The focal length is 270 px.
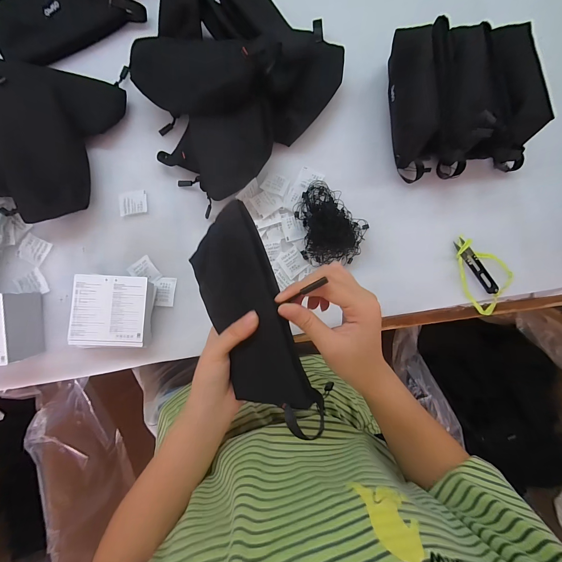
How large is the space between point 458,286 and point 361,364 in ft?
0.988

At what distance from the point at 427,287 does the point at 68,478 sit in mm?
796

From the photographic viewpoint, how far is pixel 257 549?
19.7 centimetres

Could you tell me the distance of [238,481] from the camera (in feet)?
0.810

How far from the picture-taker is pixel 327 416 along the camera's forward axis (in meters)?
0.359

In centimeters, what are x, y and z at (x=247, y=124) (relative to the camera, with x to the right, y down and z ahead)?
(-4.7, -21.9, 38.0)

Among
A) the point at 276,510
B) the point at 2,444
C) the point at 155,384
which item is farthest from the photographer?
the point at 2,444

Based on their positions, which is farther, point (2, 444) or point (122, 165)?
point (2, 444)

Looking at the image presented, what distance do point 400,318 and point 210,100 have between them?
423 millimetres

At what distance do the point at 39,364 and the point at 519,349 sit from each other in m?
1.200

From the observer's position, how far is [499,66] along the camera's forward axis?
0.387m

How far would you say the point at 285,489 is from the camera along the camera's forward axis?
0.805 feet

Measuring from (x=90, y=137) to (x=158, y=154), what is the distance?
0.325ft

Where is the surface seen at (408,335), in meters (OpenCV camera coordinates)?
(0.267, 0.114, 0.570)

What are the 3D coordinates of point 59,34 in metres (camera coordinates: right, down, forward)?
(-0.344, -0.382, 0.421)

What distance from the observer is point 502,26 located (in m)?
0.400

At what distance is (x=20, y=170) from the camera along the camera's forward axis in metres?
0.366

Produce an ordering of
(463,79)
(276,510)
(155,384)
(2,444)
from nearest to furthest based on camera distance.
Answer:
(276,510), (463,79), (155,384), (2,444)

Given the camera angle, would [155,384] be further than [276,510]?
Yes

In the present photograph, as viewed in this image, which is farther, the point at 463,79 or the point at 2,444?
the point at 2,444

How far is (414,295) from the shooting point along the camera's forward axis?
1.441 feet

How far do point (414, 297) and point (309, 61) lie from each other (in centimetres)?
40.6

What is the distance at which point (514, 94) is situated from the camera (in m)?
0.383
